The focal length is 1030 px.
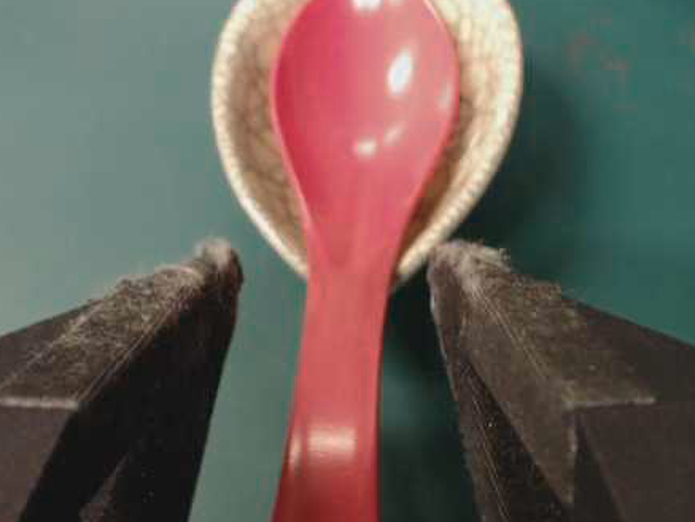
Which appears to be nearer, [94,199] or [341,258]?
[341,258]

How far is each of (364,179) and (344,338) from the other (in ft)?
0.148

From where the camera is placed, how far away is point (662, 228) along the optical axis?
0.214 m

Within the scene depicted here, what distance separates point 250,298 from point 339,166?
0.034 m

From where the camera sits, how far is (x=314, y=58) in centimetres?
21.7

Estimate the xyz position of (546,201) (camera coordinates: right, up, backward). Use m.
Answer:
(0.042, 0.013, -0.220)

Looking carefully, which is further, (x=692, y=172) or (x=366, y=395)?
(x=692, y=172)

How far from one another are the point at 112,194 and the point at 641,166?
117 millimetres

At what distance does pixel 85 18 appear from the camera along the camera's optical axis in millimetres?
262

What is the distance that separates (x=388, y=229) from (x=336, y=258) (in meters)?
0.012

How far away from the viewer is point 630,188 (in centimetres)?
22.0

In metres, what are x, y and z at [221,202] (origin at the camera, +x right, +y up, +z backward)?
(-0.028, 0.013, -0.227)

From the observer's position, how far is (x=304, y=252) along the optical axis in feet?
0.628

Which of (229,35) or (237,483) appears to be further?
(229,35)

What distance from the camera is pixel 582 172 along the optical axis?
0.224 metres

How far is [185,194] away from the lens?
229 millimetres

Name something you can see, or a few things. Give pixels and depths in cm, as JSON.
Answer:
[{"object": "spoon", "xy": [368, 96], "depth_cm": 21.2}]

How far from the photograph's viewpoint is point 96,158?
0.237 m
